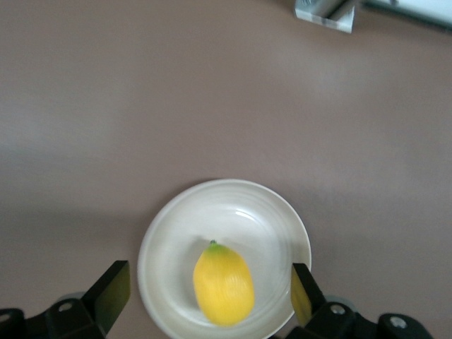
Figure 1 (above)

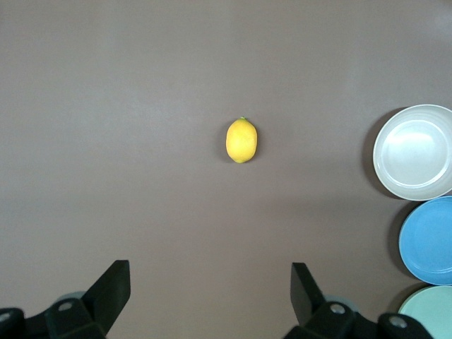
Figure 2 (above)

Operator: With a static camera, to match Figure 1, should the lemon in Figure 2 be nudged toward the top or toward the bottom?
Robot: Toward the bottom
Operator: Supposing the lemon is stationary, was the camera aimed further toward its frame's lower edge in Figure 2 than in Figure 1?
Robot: Yes
